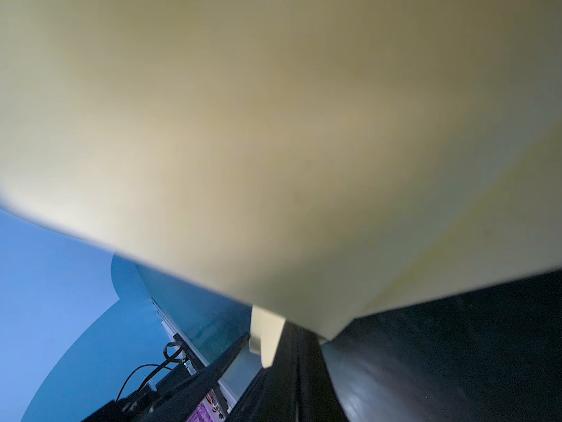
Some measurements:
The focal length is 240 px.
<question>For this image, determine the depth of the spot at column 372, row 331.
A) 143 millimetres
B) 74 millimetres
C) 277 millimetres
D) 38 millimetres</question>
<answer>B</answer>
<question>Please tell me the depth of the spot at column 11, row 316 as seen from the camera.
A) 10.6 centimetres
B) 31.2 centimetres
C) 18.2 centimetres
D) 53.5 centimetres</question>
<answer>D</answer>
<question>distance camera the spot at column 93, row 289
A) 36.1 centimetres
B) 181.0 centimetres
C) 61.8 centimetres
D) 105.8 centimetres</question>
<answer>C</answer>
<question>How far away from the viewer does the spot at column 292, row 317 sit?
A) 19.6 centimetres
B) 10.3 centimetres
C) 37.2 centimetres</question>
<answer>B</answer>
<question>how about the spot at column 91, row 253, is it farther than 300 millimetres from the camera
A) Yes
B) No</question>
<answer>A</answer>
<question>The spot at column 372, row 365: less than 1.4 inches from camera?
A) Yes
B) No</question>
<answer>B</answer>
